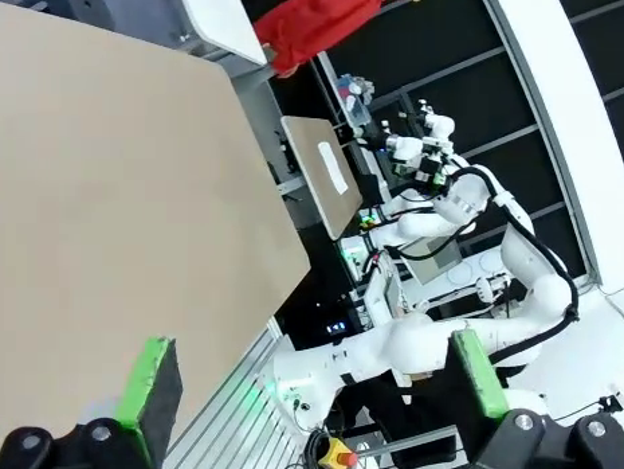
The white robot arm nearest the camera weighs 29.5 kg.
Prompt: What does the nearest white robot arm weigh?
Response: It weighs 29.5 kg.

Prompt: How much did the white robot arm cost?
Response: I can't tell its price from the photo.

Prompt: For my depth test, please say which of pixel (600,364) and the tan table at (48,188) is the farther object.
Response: pixel (600,364)

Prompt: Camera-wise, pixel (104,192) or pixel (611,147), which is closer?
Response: pixel (104,192)

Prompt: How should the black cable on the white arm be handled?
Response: Gently, without pulling or kinking it.

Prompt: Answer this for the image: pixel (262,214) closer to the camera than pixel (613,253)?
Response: yes

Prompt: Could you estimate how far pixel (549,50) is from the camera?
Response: 403 centimeters

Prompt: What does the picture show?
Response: A tilted view of a robotics workspace with a bare tan tabletop, white robot arms with black cables, dark window panels, and green-tipped gripper fingers in the foreground.

